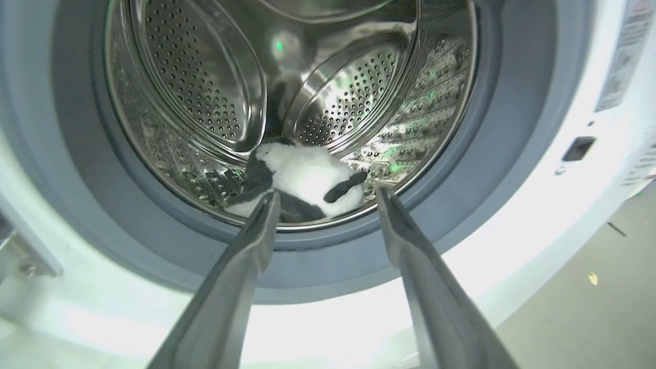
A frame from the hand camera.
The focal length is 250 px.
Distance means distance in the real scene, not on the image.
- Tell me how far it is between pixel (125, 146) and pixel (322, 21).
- 0.422 m
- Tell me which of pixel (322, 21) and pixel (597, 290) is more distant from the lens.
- Pixel (597, 290)
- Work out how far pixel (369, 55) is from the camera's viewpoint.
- 0.503 m
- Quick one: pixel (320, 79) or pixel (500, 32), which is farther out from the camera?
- Pixel (320, 79)
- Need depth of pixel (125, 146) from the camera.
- 0.187 m
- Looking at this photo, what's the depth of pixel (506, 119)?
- 0.206 m
